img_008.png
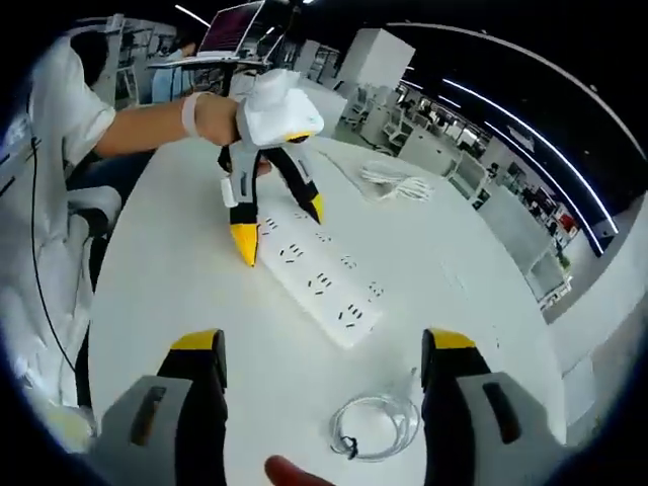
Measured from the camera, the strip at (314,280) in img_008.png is 218 millimetres away.
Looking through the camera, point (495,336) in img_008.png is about 293 millimetres away.
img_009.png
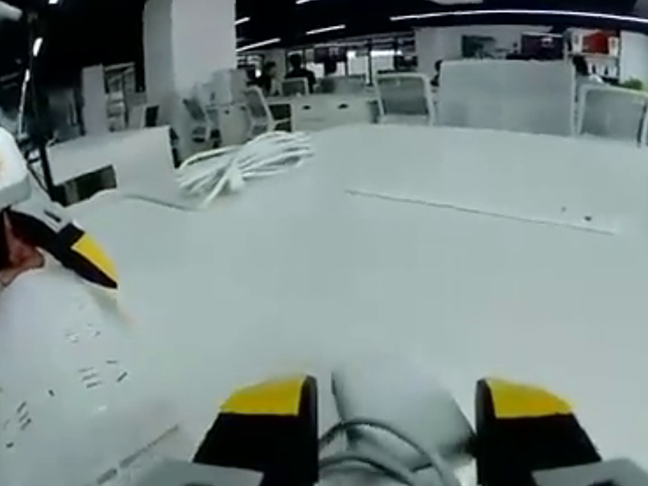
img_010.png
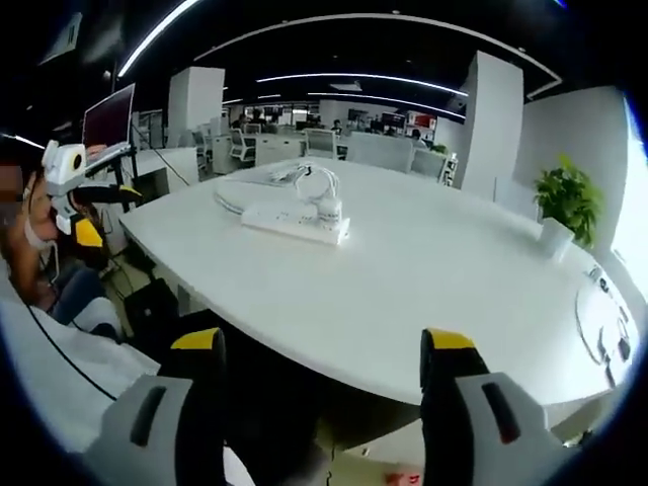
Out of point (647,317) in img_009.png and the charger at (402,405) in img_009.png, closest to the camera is the charger at (402,405) in img_009.png.
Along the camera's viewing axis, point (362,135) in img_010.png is 1370 millimetres out.
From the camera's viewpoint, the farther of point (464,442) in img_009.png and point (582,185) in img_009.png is point (582,185) in img_009.png.
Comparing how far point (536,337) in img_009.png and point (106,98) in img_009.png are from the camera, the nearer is point (536,337) in img_009.png.
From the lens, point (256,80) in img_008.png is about 154 millimetres away.
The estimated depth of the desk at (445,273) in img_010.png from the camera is 321 millimetres.
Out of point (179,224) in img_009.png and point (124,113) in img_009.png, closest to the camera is point (179,224) in img_009.png.
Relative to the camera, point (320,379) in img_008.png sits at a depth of 173 millimetres.
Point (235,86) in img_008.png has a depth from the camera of 1455 millimetres.
